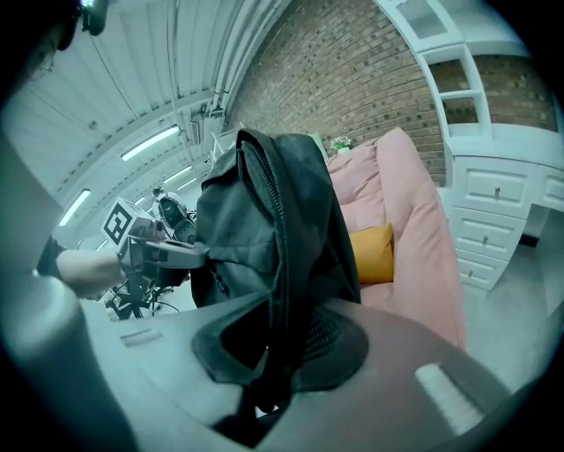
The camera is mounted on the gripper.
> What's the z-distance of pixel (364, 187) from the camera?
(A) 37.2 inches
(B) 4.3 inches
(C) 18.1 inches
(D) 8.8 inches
(C) 18.1 inches
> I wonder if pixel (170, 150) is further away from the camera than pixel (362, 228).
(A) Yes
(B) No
(A) Yes
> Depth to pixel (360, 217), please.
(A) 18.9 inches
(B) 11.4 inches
(A) 18.9 inches
